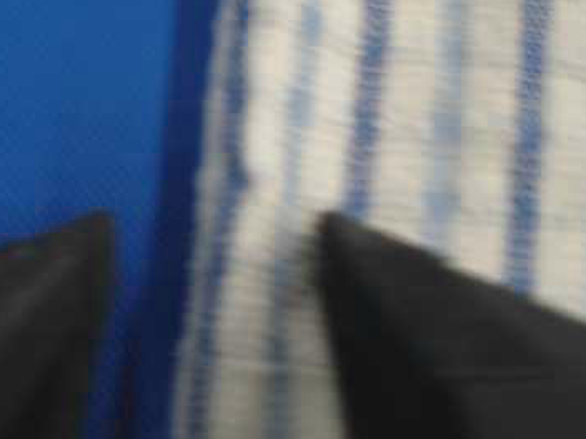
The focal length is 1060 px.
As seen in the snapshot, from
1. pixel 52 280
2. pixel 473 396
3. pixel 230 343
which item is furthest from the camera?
pixel 230 343

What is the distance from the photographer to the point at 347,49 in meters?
0.17

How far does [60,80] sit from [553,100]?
0.08m

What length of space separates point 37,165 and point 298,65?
4.5cm

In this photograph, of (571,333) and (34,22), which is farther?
(34,22)

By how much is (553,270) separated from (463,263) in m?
0.01

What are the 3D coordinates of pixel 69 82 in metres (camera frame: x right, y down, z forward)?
(-0.036, -0.022, 0.170)

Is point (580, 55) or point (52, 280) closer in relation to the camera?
point (52, 280)

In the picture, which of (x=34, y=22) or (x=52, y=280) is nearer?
(x=52, y=280)

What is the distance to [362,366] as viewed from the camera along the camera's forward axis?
0.13 metres

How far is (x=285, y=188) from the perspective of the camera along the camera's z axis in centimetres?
16.7

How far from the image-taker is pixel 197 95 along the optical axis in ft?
0.56

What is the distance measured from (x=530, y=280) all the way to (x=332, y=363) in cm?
3.9

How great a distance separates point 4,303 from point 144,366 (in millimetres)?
52

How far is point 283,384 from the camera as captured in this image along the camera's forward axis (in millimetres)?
165

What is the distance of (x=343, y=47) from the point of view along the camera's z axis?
6.89 inches

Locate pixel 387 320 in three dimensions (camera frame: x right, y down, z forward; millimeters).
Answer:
(10, 11, 117)

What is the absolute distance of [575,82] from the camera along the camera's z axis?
0.597ft

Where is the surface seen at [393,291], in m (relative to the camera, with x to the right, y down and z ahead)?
(0.011, 0.008, 0.121)

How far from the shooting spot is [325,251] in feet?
0.51

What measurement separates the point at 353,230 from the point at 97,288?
3.7 centimetres

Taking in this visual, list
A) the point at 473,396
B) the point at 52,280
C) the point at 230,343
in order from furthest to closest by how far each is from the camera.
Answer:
the point at 230,343, the point at 52,280, the point at 473,396

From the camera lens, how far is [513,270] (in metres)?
0.17
